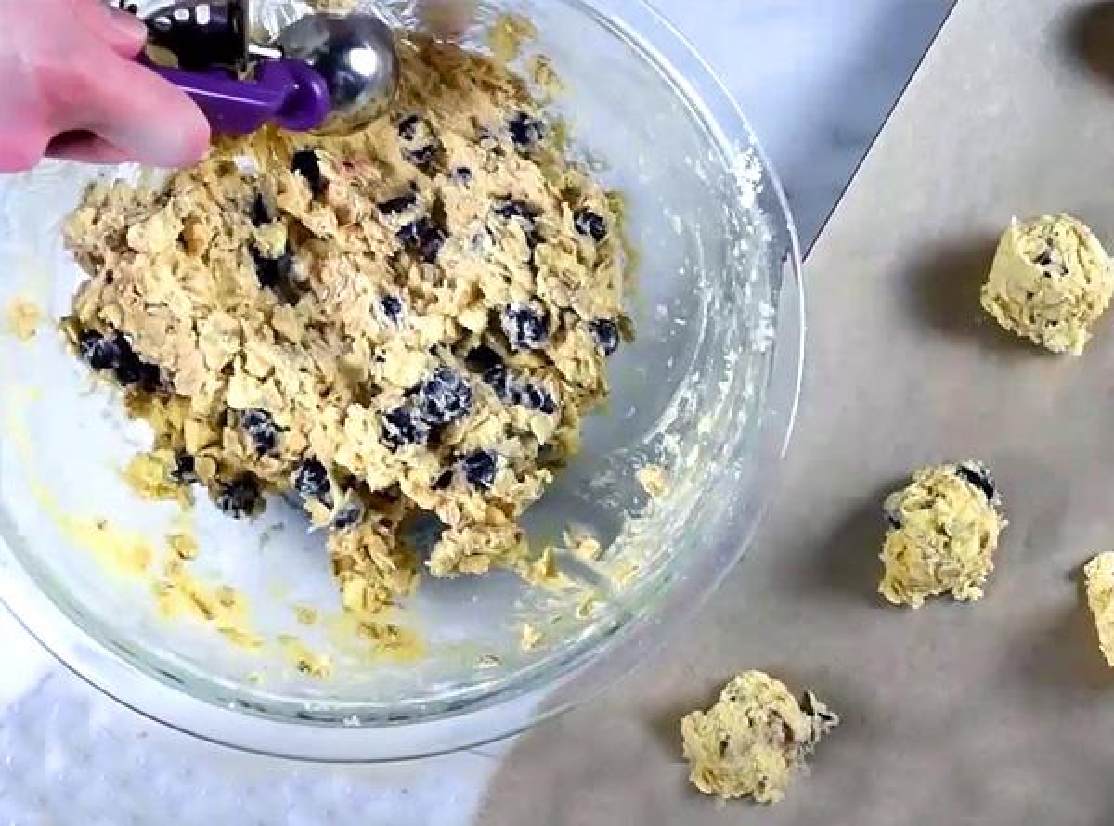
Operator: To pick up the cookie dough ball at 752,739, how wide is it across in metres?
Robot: Approximately 0.047m.
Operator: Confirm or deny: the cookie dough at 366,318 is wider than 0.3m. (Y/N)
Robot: N.
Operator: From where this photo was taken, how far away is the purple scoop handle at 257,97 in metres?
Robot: Approximately 0.705m.
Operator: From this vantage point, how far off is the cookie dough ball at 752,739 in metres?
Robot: Approximately 0.802m.
